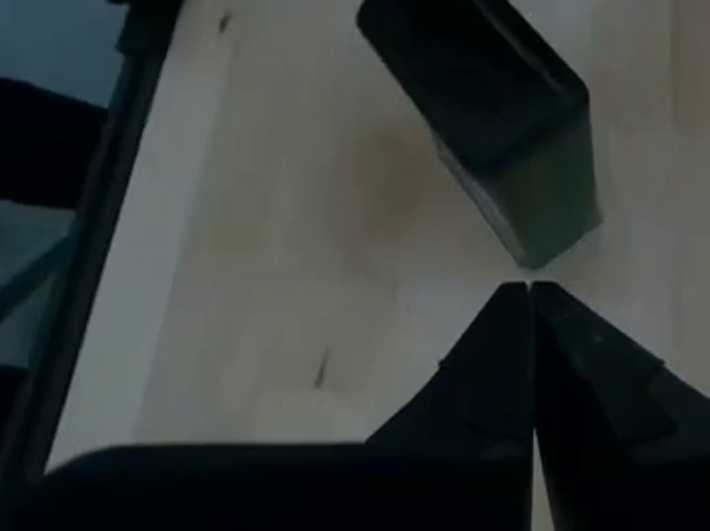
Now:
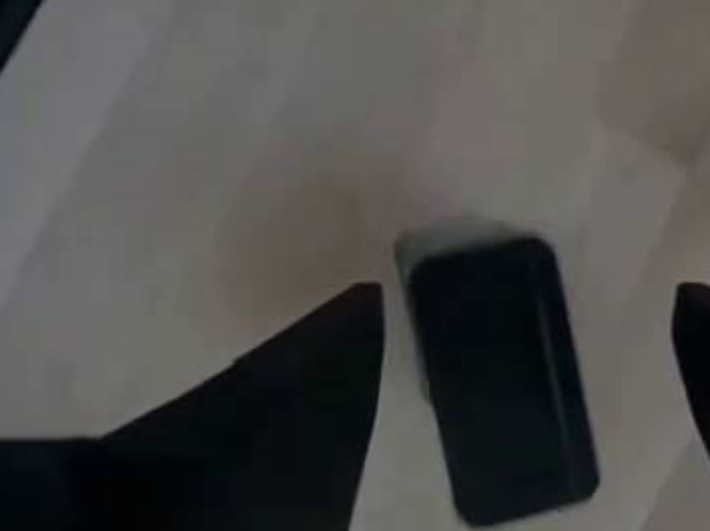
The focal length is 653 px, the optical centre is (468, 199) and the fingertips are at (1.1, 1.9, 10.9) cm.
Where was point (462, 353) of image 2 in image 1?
[418, 49]
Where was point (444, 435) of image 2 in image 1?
[431, 114]
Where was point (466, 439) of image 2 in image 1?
[446, 100]
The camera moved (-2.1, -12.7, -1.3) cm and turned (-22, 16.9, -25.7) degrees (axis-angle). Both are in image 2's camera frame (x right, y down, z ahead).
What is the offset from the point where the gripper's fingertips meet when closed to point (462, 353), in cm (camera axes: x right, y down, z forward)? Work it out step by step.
Match in image 1: (418, 49)
Lens distortion: small
With the camera's turn undone = (418, 49) rotated by (22, -16.9, 25.7) degrees = (345, -328)
Shift in y = -328 − 353 = -681 px
Pixels from centre = -328 − 199 = -527 px
Depth = (focal length × move down − pixels from centre × move ahead) ÷ shift = (653 × (-12.7) − (-527) × (-1.3)) ÷ (-681) = (-8293.1 − 685.1) ÷ (-681) = -8978.2 ÷ (-681) = 13.2 cm
Right of the camera = (x − centre x) × depth ÷ focal length = (462 − 468) × 13.2 ÷ 653 = -0.1 cm
Down from the camera = (y − centre y) × depth ÷ focal length = (353 − 199) × 13.2 ÷ 653 = 3.1 cm
From the fingertips = (right, down, depth) − fingertips = (-0.1, 3.1, 13.2) − (1.1, 1.9, 10.9) = (-1.2, 1.2, 2.3) cm
Between the fingers? no
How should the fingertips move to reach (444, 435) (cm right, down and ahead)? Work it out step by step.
Match in image 1: (431, 114)
Lens distortion: small
With the camera's turn undone = (431, 114) rotated by (22, -16.9, 25.7) degrees = (327, -234)
Shift in y = -234 − 435 = -669 px
Pixels from centre = -234 − 199 = -433 px
Depth = (focal length × move down − pixels from centre × move ahead) ÷ shift = (653 × (-12.7) − (-433) × (-1.3)) ÷ (-669) = (-8293.1 − 562.9) ÷ (-669) = -8856 ÷ (-669) = 13.2 cm
Right of the camera = (x − centre x) × depth ÷ focal length = (444 − 468) × 13.2 ÷ 653 = -0.5 cm
Down from the camera = (y − centre y) × depth ÷ focal length = (435 − 199) × 13.2 ÷ 653 = 4.8 cm
From the fingertips = (right, down, depth) − fingertips = (-0.5, 4.8, 13.2) − (1.1, 1.9, 10.9) = (-1.6, 2.9, 2.3) cm
Between the fingers? no
